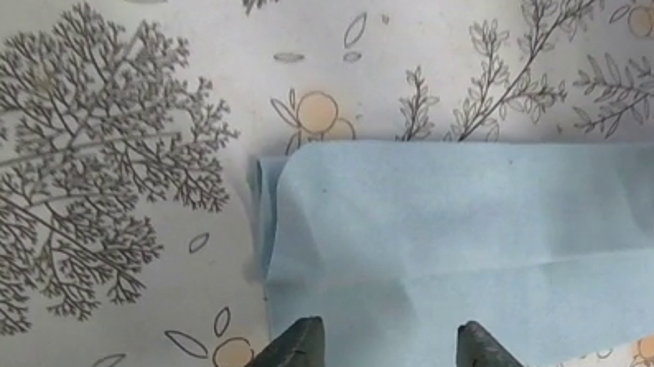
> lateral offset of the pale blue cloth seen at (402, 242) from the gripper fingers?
0.3 cm to the right
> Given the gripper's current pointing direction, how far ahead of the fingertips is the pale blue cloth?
2.5 cm
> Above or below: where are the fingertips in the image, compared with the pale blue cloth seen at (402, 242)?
below
